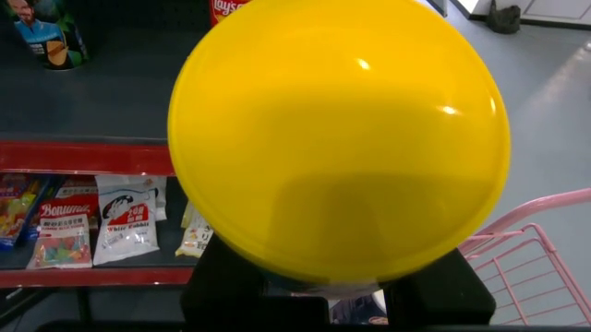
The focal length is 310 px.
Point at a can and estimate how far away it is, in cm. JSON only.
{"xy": [46, 27], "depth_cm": 39.3}
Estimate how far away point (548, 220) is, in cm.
151.3
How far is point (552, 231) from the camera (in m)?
1.474
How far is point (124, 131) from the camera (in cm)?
37.1
